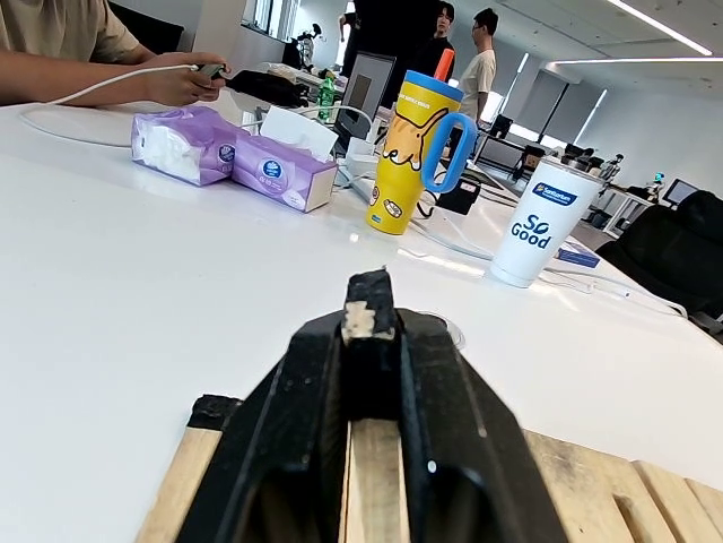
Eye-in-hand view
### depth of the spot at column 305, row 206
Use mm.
Approx. 482 mm

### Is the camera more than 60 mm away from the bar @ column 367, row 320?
Yes

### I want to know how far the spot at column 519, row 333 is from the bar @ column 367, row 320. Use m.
Approx. 0.354 m

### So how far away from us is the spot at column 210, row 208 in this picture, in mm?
Approx. 402 mm

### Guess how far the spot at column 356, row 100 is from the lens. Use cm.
Approx. 95.3 cm

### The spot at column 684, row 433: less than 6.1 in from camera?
No

